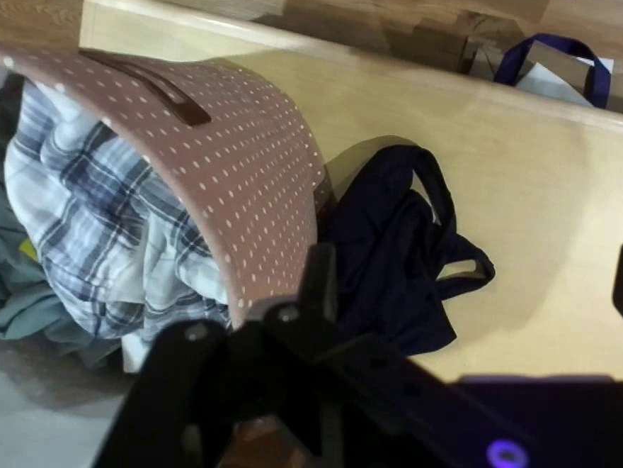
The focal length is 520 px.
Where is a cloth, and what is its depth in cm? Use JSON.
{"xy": [398, 247], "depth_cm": 66.4}
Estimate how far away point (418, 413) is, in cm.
8.0
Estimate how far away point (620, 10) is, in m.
1.102
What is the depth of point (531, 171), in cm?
72.0
